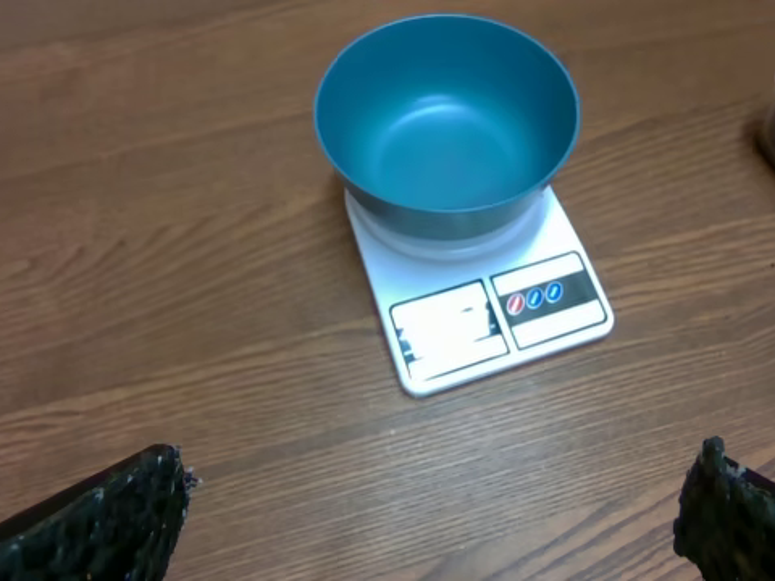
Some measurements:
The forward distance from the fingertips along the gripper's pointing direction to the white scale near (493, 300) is 0.25 metres.
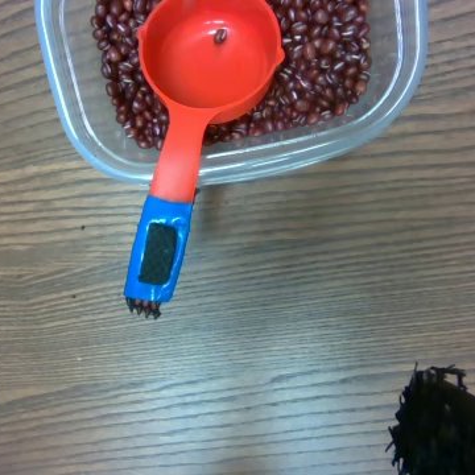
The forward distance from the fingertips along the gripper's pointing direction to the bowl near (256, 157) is 0.12 metres.
